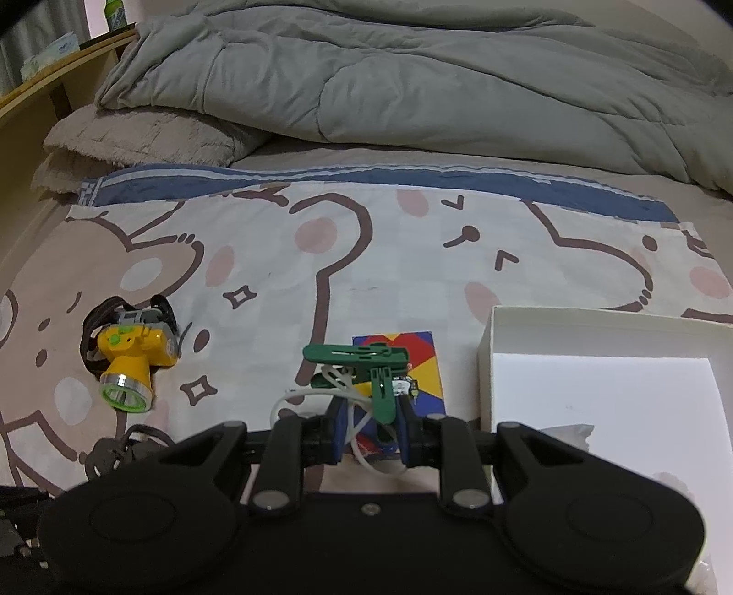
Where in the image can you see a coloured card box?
(412, 347)

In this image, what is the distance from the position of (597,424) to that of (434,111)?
0.448m

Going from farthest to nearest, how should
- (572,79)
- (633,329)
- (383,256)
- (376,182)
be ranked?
(572,79), (376,182), (383,256), (633,329)

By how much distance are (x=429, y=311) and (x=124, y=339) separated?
0.255 metres

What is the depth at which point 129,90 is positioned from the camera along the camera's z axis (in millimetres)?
336

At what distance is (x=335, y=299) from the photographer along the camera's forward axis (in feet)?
0.939

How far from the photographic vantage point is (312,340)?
0.266 metres

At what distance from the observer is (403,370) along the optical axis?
150 millimetres

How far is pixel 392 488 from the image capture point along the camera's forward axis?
0.193m

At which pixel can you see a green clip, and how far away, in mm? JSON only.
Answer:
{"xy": [366, 366], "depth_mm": 148}

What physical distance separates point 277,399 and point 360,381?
0.354 ft

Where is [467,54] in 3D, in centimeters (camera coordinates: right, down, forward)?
(15.4, -43.1, 42.1)

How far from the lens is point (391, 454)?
0.648ft

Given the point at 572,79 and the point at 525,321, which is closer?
the point at 525,321

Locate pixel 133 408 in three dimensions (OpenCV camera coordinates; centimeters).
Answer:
(-20.5, 7.8, 22.9)

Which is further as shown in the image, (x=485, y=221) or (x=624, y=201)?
(x=624, y=201)

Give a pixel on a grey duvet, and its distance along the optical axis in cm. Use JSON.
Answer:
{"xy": [412, 82], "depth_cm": 42.8}

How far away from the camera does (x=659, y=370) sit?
217 millimetres

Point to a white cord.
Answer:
[327, 392]

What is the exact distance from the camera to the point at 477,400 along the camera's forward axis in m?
0.226

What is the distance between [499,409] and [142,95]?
62.2 cm
